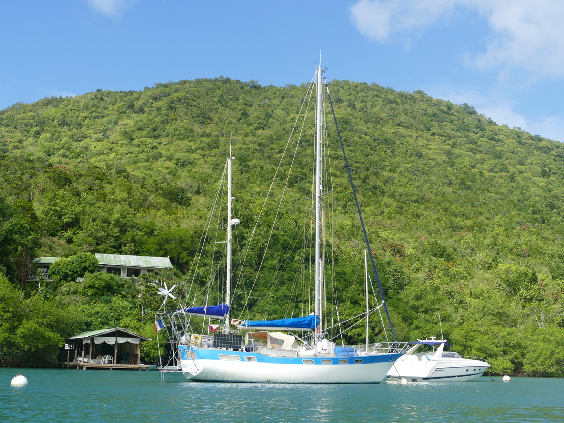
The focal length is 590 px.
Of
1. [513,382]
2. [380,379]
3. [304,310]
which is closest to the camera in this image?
[380,379]

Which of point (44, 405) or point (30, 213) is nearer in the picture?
point (44, 405)

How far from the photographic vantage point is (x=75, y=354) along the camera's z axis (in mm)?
50590

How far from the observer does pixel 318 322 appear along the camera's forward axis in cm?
3483

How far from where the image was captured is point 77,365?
164ft

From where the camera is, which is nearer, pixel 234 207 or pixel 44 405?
pixel 44 405

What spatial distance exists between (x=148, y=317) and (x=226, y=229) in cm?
2374

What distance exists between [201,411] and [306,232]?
51.1m

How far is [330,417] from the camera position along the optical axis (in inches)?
860

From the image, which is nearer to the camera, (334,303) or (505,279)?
(334,303)

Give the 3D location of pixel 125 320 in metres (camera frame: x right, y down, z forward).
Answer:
(-14.05, 9.81, 53.07)

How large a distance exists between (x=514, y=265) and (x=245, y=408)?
64491 millimetres

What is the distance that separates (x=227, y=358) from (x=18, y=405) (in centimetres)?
1273

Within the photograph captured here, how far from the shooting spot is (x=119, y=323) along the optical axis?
5320 centimetres

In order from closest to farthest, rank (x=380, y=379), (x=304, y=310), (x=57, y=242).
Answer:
(x=380, y=379), (x=304, y=310), (x=57, y=242)

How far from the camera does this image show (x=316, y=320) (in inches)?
1368

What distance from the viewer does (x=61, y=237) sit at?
245ft

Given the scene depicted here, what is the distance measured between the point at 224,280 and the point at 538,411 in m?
32.7

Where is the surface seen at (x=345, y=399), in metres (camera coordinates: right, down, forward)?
(2.96, 8.80, 27.75)

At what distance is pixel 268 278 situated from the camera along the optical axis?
62695mm

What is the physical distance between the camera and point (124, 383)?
34703 mm

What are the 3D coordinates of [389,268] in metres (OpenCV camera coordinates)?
(12.37, 6.62, 68.06)

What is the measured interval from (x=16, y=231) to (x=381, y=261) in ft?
127
